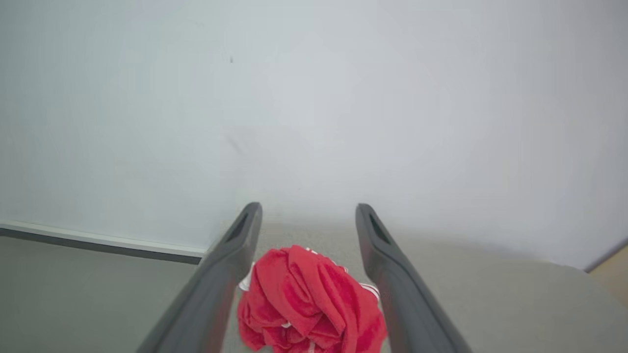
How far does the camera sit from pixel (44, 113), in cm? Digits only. 46.7
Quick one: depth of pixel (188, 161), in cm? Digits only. 51.5
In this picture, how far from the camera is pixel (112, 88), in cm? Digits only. 43.6
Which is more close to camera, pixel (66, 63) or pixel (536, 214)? pixel (66, 63)
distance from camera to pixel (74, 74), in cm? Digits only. 42.5
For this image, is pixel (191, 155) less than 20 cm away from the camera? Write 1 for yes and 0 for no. 0
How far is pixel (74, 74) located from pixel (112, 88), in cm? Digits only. 7.4
